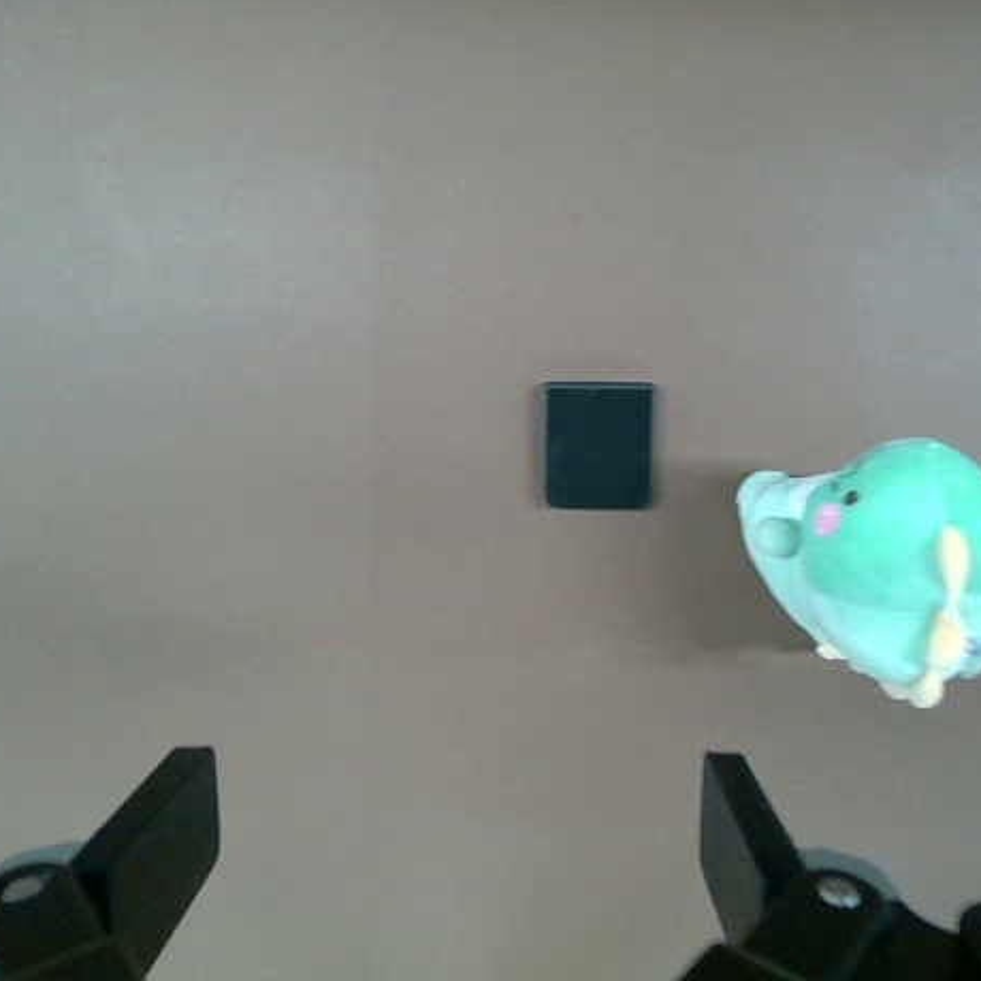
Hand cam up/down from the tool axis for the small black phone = up
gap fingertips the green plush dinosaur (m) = 0.295
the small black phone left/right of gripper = right
